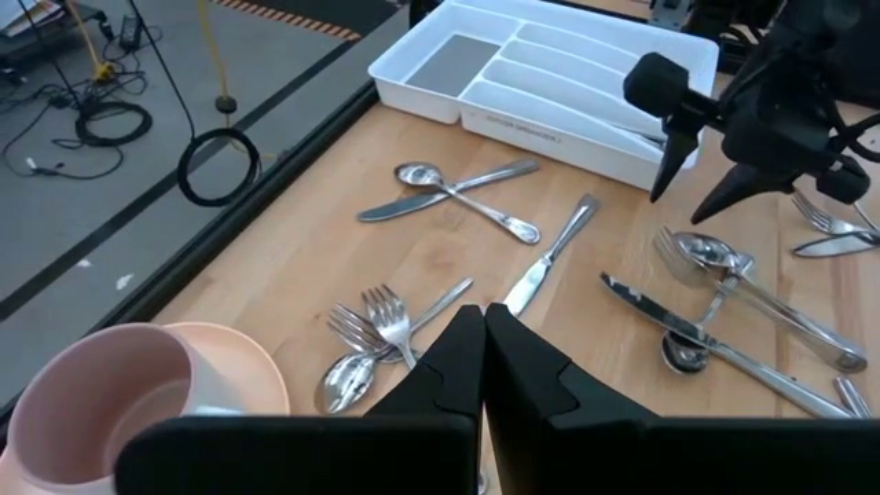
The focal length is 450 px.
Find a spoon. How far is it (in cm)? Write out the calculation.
Pixel: (420, 173)
Edges: (402, 165), (539, 234)
Size in pixels = √((539 - 402)² + (234 - 165)²) = 153 px
Physical size ≈ 17.1 cm
Distance from the camera = focal length · physical size / size in pixels = 450 · 17.1 / 153 = 50.3 cm
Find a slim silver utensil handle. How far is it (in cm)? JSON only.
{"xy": [787, 387], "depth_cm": 34.7}
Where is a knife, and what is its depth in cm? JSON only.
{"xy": [407, 205], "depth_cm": 46.5}
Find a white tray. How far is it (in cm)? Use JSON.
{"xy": [514, 66], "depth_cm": 56.4}
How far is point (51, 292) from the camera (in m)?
1.403
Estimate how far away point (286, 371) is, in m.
0.353
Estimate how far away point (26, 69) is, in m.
2.159
